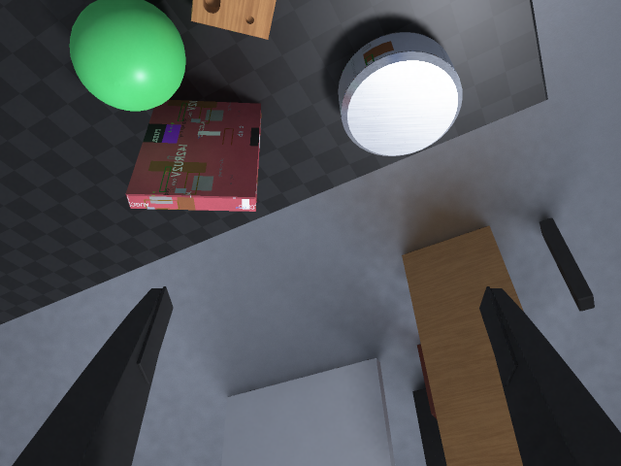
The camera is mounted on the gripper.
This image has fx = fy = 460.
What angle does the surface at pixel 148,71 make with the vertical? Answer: 55 degrees
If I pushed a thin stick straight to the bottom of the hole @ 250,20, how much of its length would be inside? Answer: 0.3 cm
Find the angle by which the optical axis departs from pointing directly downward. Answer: 49 degrees
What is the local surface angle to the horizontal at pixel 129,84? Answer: 10 degrees
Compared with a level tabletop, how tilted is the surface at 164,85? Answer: 49 degrees
